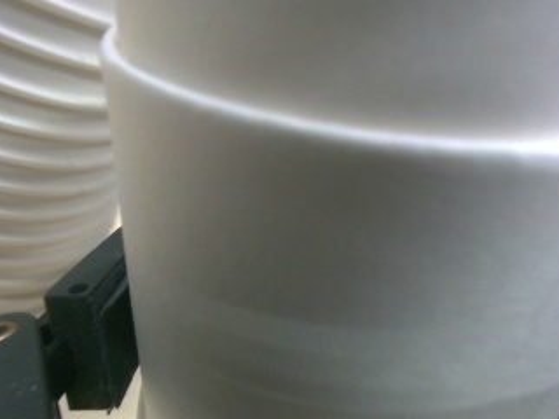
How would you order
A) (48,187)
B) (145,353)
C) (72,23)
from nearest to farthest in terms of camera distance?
(145,353) < (72,23) < (48,187)

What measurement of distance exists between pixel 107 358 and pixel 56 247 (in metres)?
0.10

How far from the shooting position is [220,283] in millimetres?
53

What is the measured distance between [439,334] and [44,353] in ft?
0.21

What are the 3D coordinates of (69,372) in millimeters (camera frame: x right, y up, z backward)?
(-40, -31, -72)

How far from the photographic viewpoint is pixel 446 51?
0.04m

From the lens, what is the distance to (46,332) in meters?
0.07

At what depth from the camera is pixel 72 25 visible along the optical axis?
10.5cm

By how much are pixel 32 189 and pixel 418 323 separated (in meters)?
0.13

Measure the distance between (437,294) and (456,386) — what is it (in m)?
0.02

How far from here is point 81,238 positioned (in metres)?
0.16

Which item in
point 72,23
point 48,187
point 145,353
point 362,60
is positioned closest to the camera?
point 362,60

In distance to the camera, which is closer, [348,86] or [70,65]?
[348,86]

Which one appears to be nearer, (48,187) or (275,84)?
(275,84)

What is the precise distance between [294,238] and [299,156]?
0.01 m

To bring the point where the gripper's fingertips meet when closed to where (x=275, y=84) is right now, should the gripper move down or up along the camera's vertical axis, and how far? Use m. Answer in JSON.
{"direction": "up", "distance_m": 0.022}

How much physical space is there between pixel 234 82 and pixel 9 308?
0.562 feet

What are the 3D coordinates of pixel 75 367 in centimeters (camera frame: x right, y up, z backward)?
(-3.9, -3.0, -7.3)

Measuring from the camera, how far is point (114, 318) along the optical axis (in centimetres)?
7.3

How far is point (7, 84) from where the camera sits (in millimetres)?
108

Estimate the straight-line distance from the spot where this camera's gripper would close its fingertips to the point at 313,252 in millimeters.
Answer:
67

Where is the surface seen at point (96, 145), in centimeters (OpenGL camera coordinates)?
(-6.3, 2.2, -13.1)

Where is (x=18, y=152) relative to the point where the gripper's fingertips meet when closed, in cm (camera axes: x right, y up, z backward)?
(-9.4, 2.6, -0.7)

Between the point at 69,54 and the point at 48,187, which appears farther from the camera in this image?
the point at 48,187

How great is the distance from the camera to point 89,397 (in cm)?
7.4

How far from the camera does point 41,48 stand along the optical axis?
104 millimetres
